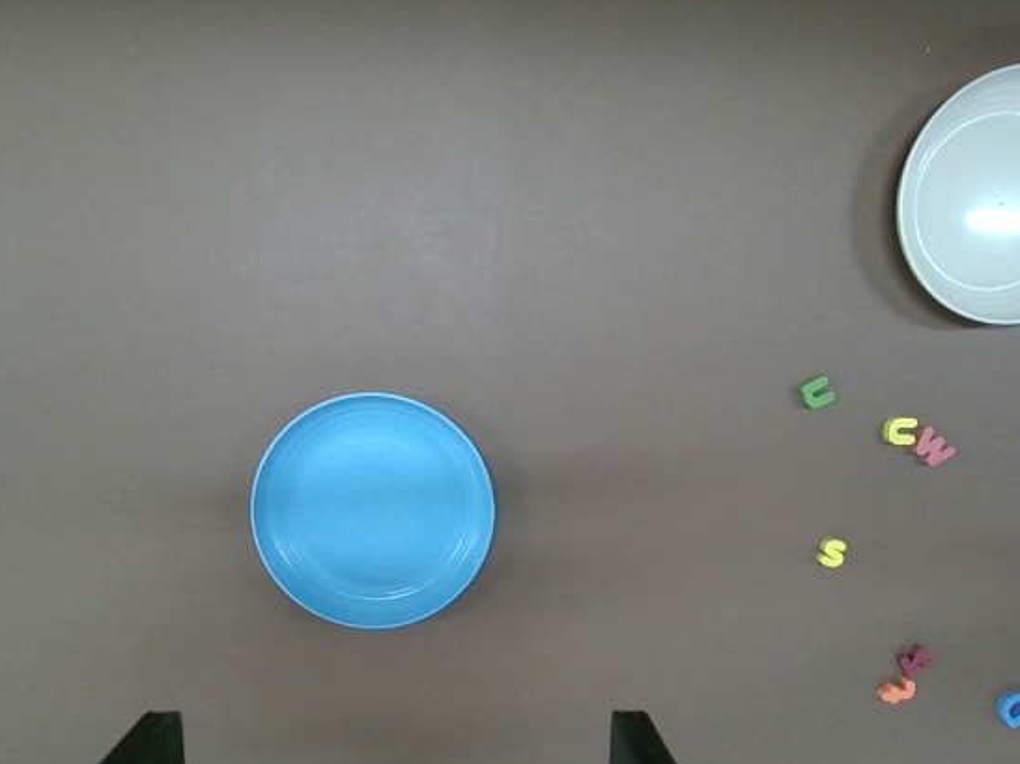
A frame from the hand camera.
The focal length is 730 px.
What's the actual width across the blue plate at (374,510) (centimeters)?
roughly 19.9 centimeters

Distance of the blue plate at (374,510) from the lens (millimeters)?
roughly 609 millimeters

